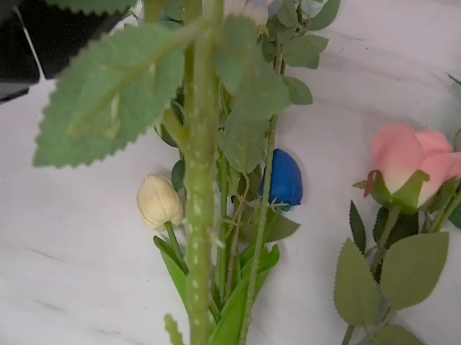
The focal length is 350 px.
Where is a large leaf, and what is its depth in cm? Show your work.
Pixel: (419, 254)
Edges: (409, 306), (417, 234)
Apparent size = √((417 − 409)² + (306 − 234)²) = 72 px
Real size ≈ 4.9 cm
Depth = focal length × real size / apparent size = 350 × 4.9 / 72 = 23.8 cm
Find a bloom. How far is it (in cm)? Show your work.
Pixel: (158, 200)
Edges: (148, 174), (166, 222)
Apparent size = √((166 − 148)² + (222 − 174)²) = 51 px
Real size ≈ 3.8 cm
Depth = focal length × real size / apparent size = 350 × 3.8 / 51 = 26.1 cm
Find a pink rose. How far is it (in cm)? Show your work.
Pixel: (419, 163)
Edges: (410, 210), (425, 130)
Apparent size = √((425 − 410)² + (210 − 130)²) = 81 px
Real size ≈ 5.9 cm
Depth = focal length × real size / apparent size = 350 × 5.9 / 81 = 25.5 cm
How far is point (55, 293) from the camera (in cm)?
27.8
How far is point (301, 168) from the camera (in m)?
0.308
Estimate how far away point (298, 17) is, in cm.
31.3
